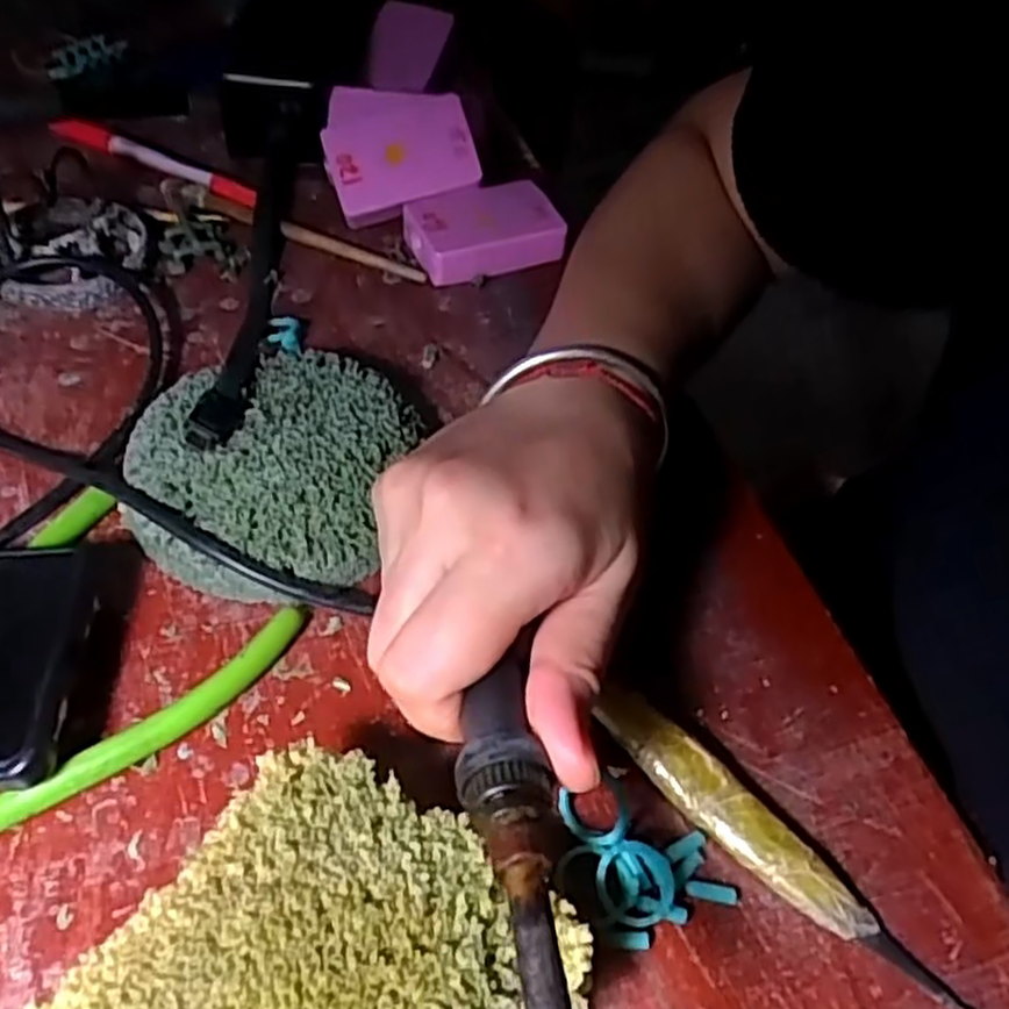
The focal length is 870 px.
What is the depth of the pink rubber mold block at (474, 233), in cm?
41.5
